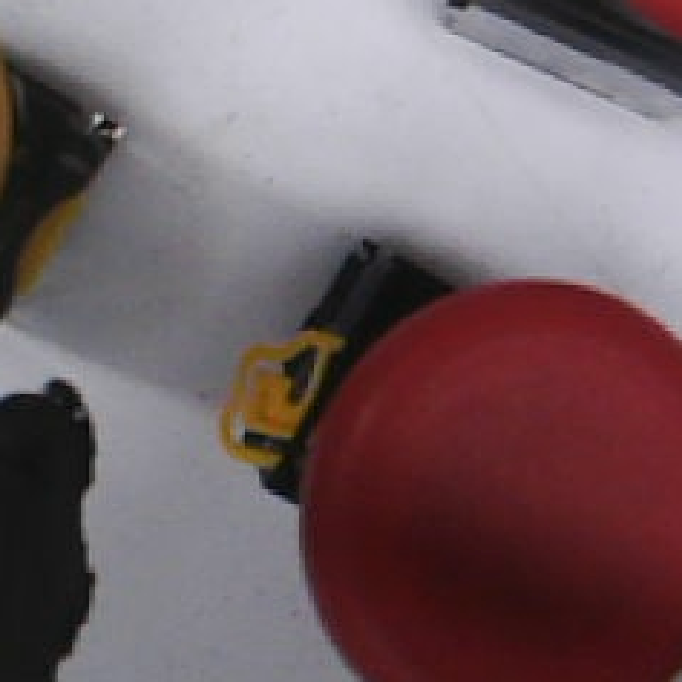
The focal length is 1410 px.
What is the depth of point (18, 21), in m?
0.18
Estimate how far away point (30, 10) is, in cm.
18.5
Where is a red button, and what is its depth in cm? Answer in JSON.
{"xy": [528, 487], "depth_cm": 11.8}
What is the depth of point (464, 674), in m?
0.12
